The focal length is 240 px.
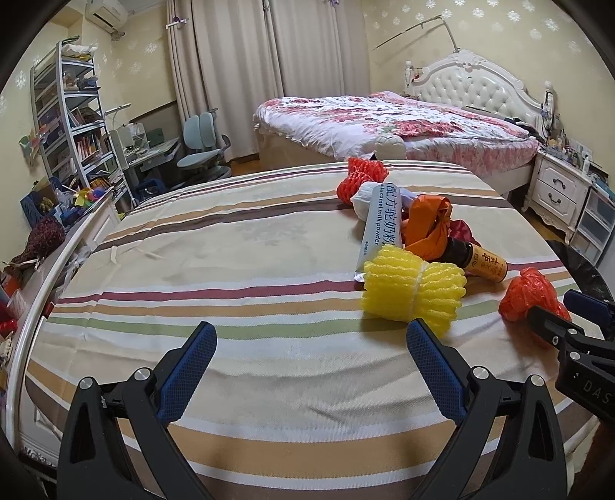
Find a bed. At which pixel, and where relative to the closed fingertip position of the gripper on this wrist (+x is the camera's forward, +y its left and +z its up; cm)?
[384,123], offset (58.9, -26.5, 52.1)

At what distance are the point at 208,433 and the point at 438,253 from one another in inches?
8.25

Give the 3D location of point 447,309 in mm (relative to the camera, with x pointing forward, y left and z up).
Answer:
(122, -82, -30)

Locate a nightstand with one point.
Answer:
[557, 192]

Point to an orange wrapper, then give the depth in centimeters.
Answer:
(424,225), 17.0 centimeters

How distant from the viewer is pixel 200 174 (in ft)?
7.380

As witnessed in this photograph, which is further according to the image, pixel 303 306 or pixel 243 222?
pixel 243 222

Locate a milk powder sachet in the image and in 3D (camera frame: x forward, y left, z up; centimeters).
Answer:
[379, 227], at (19.4, -5.8, 2.6)

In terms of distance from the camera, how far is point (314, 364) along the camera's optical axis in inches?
5.70

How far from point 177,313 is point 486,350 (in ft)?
0.848

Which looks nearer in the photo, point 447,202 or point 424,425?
point 424,425

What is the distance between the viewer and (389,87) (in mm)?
2540

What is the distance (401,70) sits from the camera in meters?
2.204

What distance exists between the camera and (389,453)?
93 mm

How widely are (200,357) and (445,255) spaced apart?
0.178 metres

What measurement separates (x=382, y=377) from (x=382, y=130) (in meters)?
0.736

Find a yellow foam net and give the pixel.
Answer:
(413, 290)

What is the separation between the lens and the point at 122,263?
26.4cm

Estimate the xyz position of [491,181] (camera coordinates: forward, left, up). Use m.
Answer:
(0.929, -0.956, 0.407)

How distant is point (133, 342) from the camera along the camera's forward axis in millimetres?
163

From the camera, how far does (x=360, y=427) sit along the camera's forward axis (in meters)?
0.109

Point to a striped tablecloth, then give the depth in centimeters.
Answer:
[230,262], 23.7 centimeters

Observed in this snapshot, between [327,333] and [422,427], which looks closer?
[422,427]
